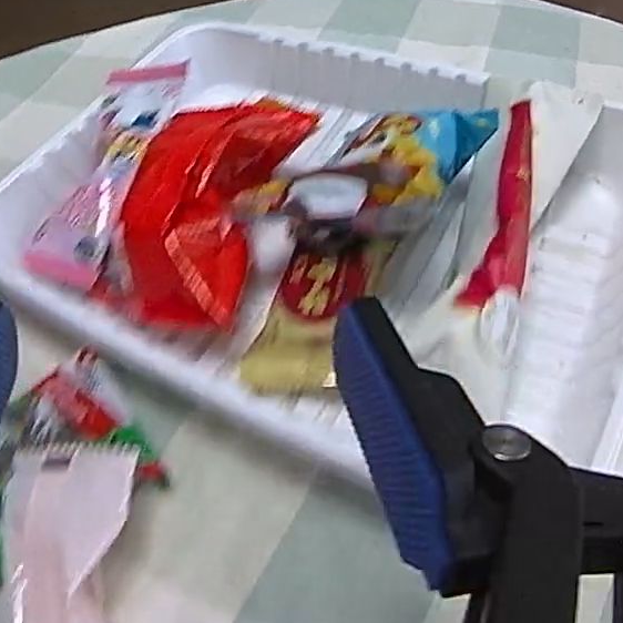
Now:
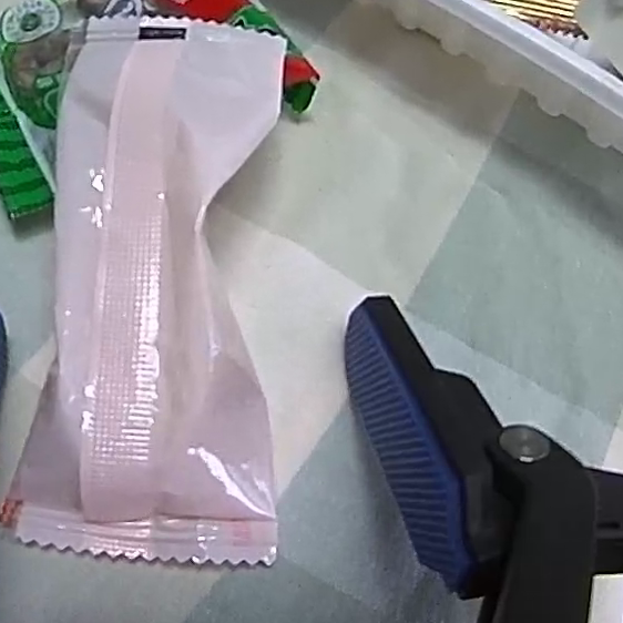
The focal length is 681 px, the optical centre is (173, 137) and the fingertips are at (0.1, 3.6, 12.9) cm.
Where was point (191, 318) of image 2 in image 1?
out of view
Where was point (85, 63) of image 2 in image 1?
[12, 488]
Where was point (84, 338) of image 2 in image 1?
out of view
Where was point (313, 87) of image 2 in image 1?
[167, 477]
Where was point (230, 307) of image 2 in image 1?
out of view
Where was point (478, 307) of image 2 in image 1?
[289, 610]
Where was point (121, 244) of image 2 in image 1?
[33, 611]
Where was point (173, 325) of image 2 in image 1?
out of view
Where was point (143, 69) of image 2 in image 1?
[42, 495]
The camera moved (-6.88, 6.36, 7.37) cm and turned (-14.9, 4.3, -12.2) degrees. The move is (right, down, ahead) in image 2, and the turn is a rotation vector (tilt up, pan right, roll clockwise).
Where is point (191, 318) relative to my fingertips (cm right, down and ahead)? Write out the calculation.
In image 1: out of view, so can't triangulate
Estimated depth ≈ 11.0 cm
Right of the camera = (x - centre x) × depth / focal length = (191 - 173) × 11.0 / 681 = 0.3 cm
Down from the camera = (y - centre y) × depth / focal length = (318 - 137) × 11.0 / 681 = 2.9 cm
Offset = (right, down, depth) - fingertips = (0.3, 2.9, 11.0) - (0.1, 3.6, 12.9) = (0.2, -0.7, -1.9) cm
Would closing now pinch that exact spot? maybe
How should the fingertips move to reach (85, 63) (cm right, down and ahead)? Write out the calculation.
In image 1: (12, 488)
Lens distortion: too large to triangulate
Estimated depth ≈ 14.6 cm
Right of the camera = (x - centre x) × depth / focal length = (85 - 173) × 14.6 / 681 = -1.9 cm
Down from the camera = (y - centre y) × depth / focal length = (63 - 137) × 14.6 / 681 = -1.6 cm
Offset = (right, down, depth) - fingertips = (-1.9, -1.6, 14.6) - (0.1, 3.6, 12.9) = (-2.0, -5.2, 1.7) cm
Would closing now pinch that exact spot? no
